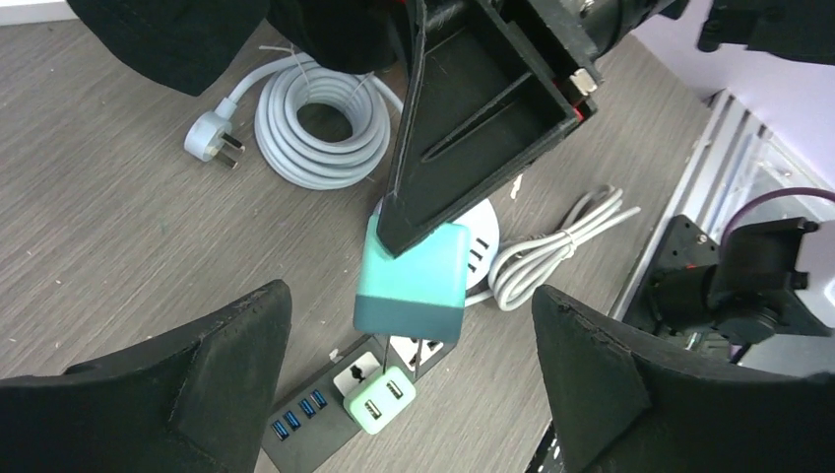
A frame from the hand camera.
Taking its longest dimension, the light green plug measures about 4 centimetres.
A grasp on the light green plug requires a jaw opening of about 3 centimetres.
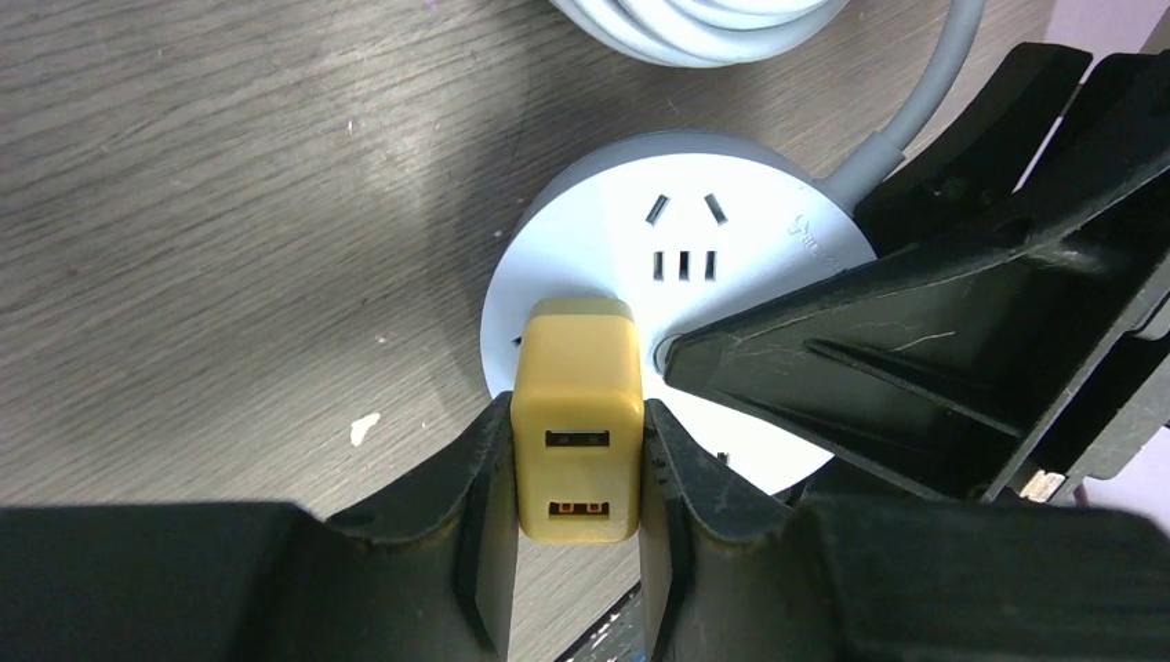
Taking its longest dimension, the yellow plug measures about 5 centimetres.
